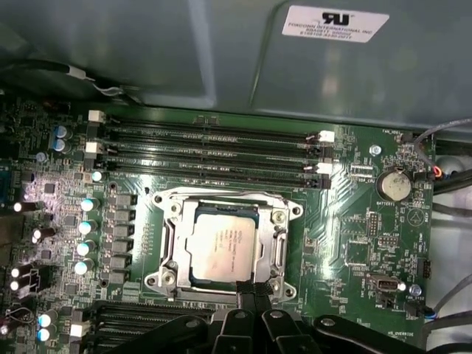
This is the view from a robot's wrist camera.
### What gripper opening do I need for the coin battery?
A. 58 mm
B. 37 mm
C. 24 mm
C.

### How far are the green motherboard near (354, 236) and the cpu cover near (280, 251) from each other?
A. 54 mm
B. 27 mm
A.

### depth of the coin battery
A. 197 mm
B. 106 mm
A.

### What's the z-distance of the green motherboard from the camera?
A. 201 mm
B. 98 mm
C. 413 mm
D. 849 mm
A.

